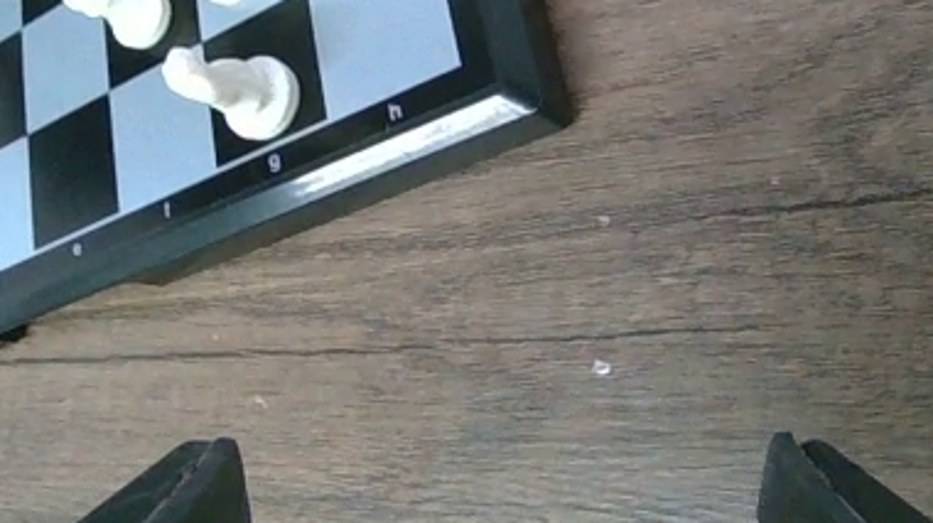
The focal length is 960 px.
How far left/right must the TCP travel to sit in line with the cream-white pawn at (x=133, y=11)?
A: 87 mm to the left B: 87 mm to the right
A
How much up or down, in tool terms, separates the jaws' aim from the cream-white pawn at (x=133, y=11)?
6 mm up
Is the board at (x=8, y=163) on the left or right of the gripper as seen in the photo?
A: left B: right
A
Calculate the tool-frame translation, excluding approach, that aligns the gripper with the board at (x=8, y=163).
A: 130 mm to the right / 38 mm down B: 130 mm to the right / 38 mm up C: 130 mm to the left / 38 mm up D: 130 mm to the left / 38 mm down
D
